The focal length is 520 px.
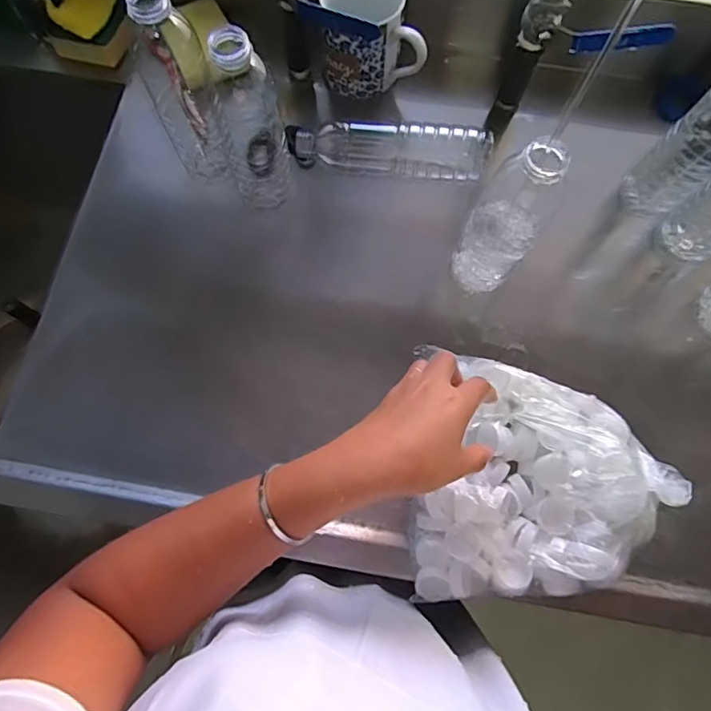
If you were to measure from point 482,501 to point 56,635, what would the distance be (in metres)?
0.318

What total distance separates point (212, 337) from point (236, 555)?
28.0 cm

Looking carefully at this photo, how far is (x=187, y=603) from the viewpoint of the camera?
1.077 ft

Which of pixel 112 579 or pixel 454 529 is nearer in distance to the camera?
pixel 112 579

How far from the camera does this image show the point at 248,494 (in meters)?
0.341

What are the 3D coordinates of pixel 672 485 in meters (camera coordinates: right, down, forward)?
(0.267, 0.109, 0.441)

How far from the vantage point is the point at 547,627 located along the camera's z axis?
134.0 centimetres

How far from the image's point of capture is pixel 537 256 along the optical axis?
2.114 ft

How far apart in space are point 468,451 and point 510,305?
355 mm

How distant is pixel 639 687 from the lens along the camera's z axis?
125.7cm

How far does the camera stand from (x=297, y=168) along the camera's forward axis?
0.584 m

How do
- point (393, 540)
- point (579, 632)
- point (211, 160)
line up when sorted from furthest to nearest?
point (579, 632) > point (211, 160) > point (393, 540)

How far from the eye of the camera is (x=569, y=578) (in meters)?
0.443

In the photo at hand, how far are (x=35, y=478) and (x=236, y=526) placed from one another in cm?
28.2

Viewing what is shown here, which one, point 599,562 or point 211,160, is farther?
point 211,160

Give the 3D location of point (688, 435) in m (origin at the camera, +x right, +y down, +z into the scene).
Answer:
(0.371, 0.089, 0.583)

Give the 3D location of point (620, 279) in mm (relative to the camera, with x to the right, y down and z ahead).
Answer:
(313, -91, 613)

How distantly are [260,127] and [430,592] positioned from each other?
20.20 inches

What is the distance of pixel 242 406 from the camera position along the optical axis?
54.9 cm

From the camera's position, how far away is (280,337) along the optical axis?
57.3 centimetres

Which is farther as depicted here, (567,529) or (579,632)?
(579,632)

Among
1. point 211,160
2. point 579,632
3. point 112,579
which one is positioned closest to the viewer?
point 112,579

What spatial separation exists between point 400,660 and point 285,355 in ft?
1.065
